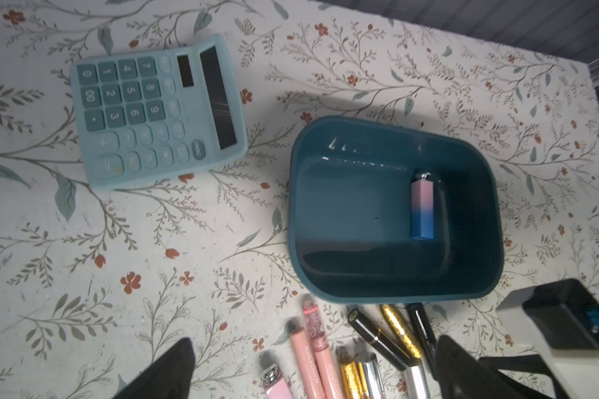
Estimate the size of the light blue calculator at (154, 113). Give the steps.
Actual size: about 14.6 cm
Endpoints: (77, 128), (239, 98)
Size in the image = sqrt((239 - 77)^2 + (128 - 98)^2) = 165 px
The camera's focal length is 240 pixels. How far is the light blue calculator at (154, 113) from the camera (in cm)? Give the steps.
Distance = focal length * actual size / size in the image = 240 * 14.6 / 165 = 21.2 cm
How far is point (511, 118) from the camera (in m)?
0.412
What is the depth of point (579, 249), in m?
0.406
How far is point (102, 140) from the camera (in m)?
0.217
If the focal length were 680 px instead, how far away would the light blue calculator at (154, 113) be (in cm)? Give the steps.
Distance = focal length * actual size / size in the image = 680 * 14.6 / 165 = 60.2 cm
